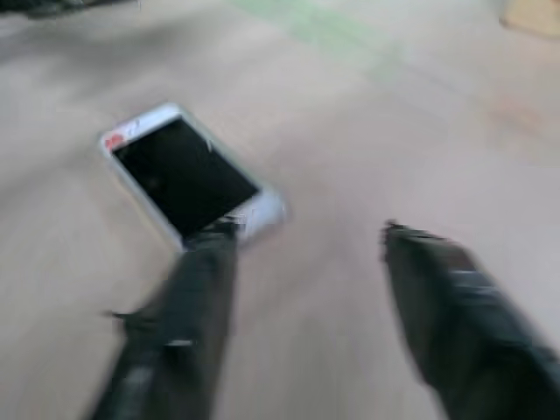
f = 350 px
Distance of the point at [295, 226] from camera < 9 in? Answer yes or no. yes
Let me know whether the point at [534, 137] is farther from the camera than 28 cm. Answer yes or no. no
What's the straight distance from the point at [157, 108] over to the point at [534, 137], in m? Somewhere around 0.236 m.
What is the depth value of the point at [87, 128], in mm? Roughly 228 mm.
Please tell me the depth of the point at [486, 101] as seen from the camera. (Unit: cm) Approximately 22.3 cm.
